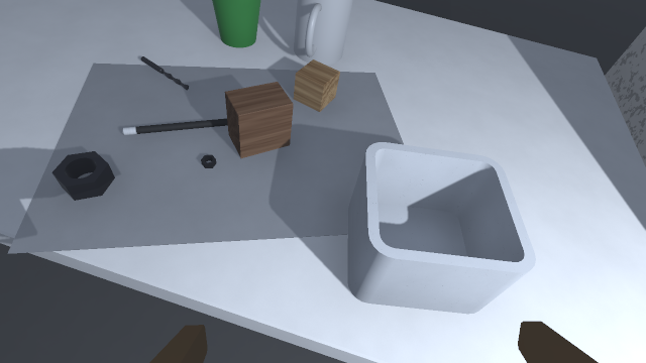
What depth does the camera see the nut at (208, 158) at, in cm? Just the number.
37.2
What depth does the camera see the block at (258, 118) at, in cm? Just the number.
35.1
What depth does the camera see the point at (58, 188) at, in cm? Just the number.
32.9
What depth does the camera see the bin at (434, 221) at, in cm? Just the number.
35.9
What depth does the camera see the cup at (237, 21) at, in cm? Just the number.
48.4
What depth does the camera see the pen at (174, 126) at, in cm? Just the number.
39.0
